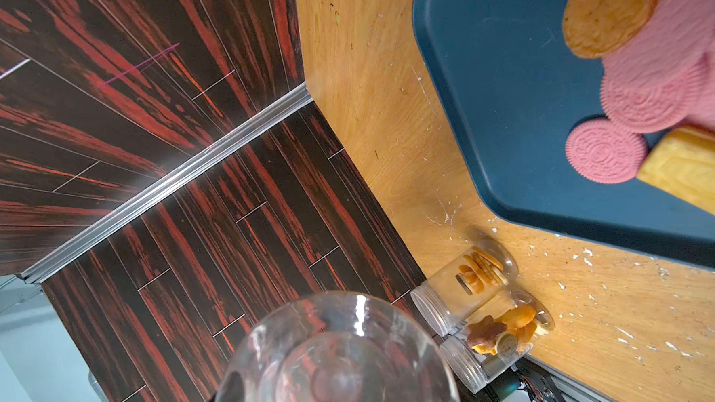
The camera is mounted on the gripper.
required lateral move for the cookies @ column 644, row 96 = right
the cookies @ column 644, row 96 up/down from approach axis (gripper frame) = 0.084 m up
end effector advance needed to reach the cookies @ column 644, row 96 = 0.090 m
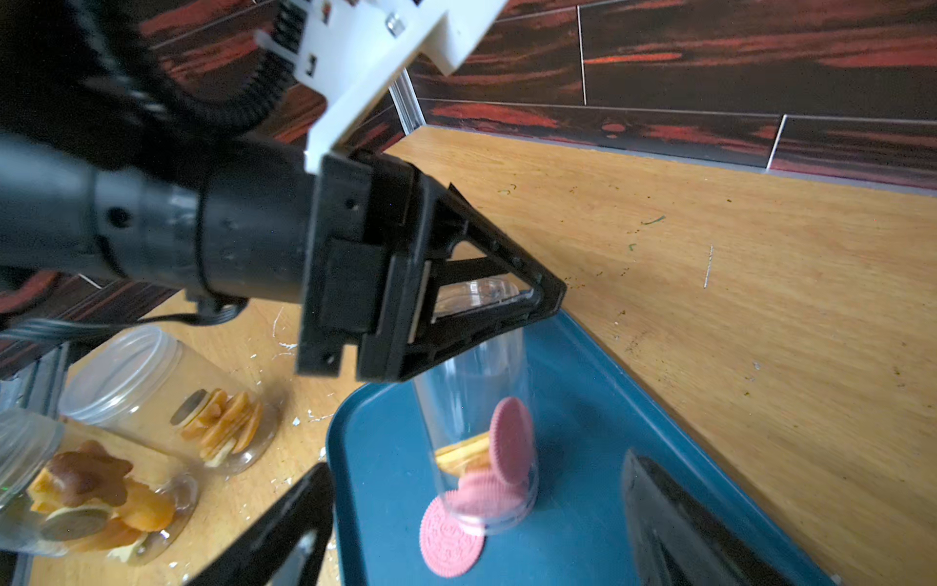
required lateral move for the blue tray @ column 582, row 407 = right
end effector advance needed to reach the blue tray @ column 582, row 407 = 0.114 m
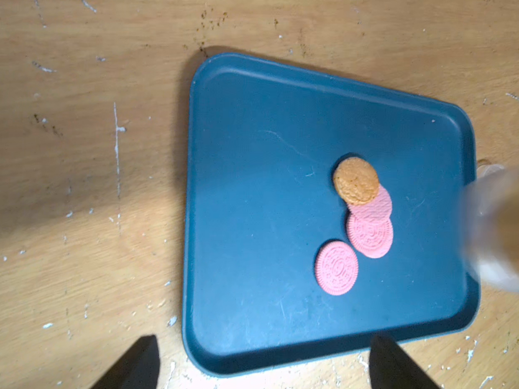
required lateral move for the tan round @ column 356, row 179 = right
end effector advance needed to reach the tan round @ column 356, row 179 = 0.165 m
